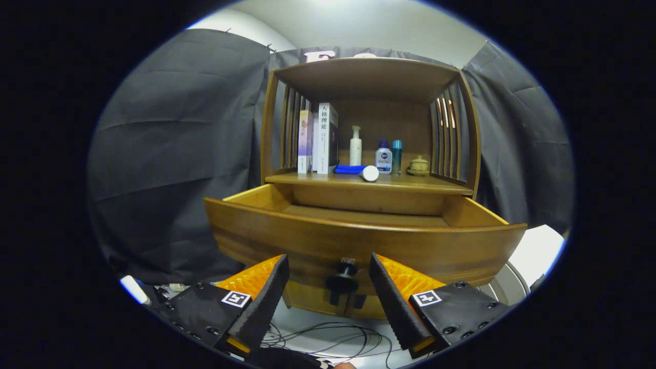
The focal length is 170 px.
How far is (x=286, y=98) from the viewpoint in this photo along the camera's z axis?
45.8cm

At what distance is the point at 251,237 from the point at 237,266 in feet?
3.19

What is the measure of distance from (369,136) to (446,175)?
36.0 centimetres

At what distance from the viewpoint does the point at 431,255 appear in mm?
156

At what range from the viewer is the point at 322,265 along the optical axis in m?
0.20

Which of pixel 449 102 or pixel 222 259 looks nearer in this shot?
pixel 449 102

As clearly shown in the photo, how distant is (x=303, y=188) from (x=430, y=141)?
1.845 feet

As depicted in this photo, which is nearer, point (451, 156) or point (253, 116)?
point (451, 156)

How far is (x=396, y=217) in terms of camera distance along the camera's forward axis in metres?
0.45

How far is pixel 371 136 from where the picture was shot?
66.3 cm

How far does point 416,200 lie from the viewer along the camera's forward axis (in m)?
0.44

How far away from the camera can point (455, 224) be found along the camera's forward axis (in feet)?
1.08

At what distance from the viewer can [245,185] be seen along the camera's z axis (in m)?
0.91

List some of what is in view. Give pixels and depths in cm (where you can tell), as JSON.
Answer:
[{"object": "wooden cabinet", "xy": [369, 92], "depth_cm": 55.0}, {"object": "squat ceramic lidded pot", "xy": [419, 165], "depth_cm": 54.7}, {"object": "small clear-bodied bottle", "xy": [384, 158]}, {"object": "white pump bottle", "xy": [355, 145], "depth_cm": 58.5}, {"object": "bench", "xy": [441, 188], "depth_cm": 31.8}, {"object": "blue tube", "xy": [357, 170]}]

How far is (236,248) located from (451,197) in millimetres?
518

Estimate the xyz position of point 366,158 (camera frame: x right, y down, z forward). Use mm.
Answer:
(144, -159, 687)

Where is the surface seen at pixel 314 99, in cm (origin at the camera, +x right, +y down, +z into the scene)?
(-7.7, -47.3, 64.7)

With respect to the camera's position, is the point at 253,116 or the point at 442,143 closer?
the point at 442,143
